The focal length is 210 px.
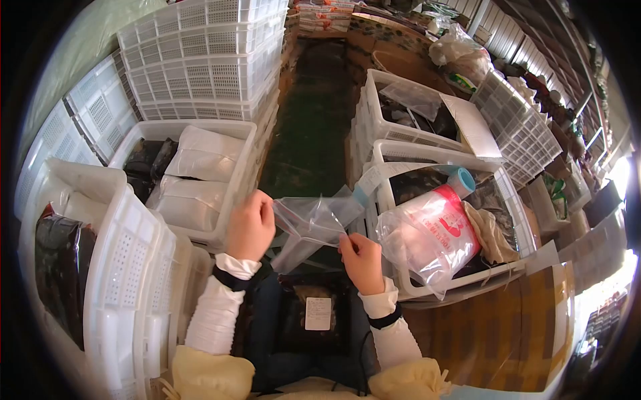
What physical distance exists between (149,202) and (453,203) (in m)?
0.951

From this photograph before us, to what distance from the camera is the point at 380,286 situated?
0.306 metres

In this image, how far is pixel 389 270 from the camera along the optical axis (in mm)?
415

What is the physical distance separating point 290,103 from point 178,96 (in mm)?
1013

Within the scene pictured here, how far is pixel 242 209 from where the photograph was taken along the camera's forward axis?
27.0 centimetres

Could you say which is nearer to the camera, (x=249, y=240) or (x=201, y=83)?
(x=249, y=240)

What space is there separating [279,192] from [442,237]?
799 mm

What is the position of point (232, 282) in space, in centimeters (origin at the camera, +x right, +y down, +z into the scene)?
(-13.4, 11.0, 25.1)

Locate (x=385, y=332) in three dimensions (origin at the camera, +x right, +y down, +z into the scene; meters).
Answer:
(0.099, 0.221, 0.292)

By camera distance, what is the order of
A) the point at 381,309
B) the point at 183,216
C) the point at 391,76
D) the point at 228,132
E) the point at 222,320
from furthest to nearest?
the point at 391,76 > the point at 228,132 > the point at 183,216 > the point at 381,309 > the point at 222,320

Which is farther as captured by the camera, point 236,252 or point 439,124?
point 439,124

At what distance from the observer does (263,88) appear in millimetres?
629

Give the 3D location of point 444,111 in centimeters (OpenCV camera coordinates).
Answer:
(45.9, -36.6, 65.6)

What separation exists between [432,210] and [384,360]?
0.330 meters

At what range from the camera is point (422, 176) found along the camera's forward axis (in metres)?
0.531

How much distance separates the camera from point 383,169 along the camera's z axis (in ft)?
1.550

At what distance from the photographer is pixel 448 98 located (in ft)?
2.138

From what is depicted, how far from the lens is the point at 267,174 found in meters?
1.060

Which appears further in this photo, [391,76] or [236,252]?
[391,76]

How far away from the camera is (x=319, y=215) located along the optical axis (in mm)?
333

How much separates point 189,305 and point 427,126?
2.838 feet

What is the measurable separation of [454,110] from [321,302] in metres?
0.805

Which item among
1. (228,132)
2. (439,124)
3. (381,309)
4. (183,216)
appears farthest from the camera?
(439,124)
